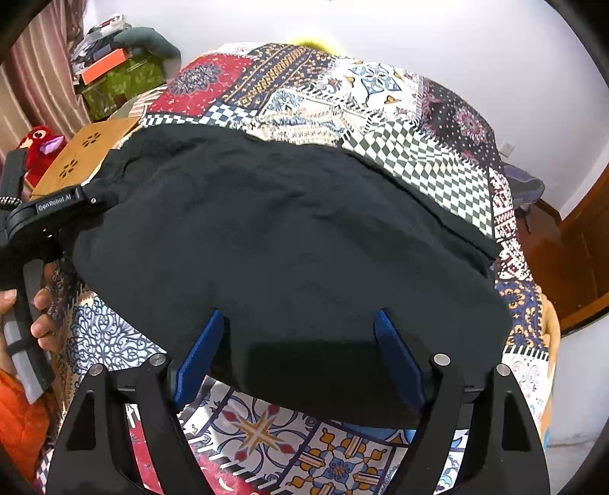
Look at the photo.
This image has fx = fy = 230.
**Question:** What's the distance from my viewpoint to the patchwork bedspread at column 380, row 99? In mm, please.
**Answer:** 349 mm

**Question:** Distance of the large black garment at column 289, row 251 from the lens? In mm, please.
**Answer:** 140 mm

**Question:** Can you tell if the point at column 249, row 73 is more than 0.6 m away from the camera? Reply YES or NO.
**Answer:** NO

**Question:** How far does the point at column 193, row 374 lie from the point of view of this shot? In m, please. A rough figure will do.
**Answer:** 0.07 m

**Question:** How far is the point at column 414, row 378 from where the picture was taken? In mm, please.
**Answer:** 66 mm

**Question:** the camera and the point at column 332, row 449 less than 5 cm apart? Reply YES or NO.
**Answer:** NO

